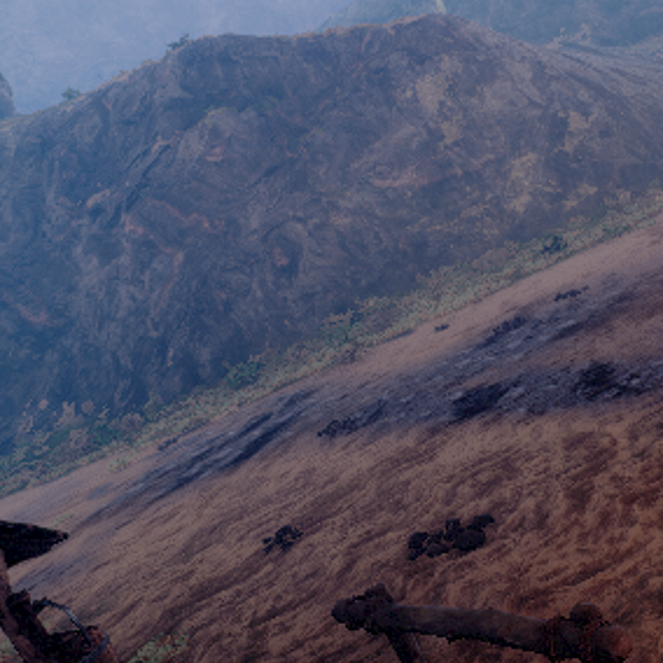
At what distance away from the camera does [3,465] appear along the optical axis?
88.0 ft

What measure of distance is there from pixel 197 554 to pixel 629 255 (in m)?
11.8

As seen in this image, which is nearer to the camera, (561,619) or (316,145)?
(561,619)

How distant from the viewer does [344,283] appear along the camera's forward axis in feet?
83.7

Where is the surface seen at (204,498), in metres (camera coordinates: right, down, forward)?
(-1.93, 2.69, 12.22)

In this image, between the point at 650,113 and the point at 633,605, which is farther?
the point at 650,113

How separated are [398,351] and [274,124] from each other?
54.3 ft

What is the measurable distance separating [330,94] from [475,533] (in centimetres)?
2762

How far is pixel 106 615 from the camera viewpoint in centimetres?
898

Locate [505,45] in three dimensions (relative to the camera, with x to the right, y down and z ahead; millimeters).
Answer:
(7203, -11439, 30945)

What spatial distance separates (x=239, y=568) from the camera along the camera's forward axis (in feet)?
27.7

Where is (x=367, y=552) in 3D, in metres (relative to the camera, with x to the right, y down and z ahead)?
(0.37, 2.18, 7.23)

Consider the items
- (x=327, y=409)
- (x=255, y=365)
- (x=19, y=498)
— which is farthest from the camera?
(x=255, y=365)

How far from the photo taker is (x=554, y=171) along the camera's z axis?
86.5ft

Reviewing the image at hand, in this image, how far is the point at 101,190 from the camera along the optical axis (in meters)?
35.1

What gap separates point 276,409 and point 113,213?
18.7 metres

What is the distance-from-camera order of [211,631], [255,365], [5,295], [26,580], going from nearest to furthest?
[211,631] < [26,580] < [255,365] < [5,295]

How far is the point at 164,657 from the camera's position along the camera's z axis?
695cm

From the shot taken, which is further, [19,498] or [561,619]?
[19,498]

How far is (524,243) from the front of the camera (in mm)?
24183

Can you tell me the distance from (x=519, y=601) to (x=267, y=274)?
21920 mm

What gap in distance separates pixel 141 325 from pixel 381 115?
1167 centimetres

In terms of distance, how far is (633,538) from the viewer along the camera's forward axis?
5130 mm
